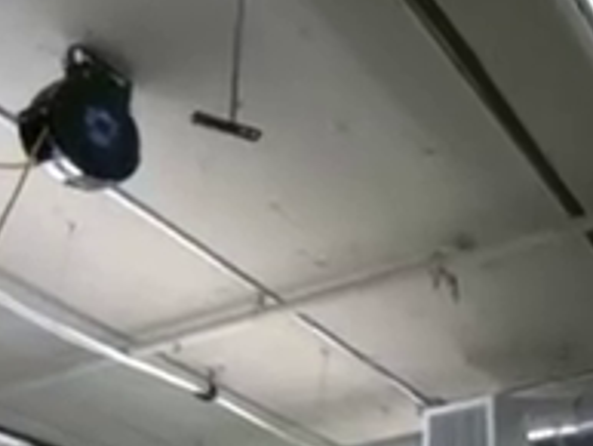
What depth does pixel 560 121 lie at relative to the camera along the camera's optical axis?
110.81 inches

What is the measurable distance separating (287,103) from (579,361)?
181.6 cm

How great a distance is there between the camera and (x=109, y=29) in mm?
2673

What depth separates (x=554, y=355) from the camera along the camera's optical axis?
3891 mm

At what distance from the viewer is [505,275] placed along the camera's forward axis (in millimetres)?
3461

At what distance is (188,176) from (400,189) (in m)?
0.61

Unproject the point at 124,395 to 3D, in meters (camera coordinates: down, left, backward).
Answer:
(0.684, 0.648, -4.166)

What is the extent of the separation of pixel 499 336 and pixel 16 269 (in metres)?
1.67

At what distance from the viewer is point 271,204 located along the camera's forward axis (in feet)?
10.53

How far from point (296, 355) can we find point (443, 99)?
147.0 centimetres

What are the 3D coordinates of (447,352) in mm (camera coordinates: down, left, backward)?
(503, -584, -3889)

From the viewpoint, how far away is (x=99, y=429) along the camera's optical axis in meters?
4.41

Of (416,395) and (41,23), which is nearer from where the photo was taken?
(41,23)

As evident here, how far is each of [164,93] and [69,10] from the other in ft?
1.06

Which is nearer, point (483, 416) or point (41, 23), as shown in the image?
point (41, 23)

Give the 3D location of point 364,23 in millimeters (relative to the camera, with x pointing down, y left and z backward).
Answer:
(-494, -179, -2587)

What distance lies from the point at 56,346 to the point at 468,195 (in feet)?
5.47

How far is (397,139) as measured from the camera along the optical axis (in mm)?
2929

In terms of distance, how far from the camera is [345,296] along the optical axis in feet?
11.82

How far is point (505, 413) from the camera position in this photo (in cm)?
422.1
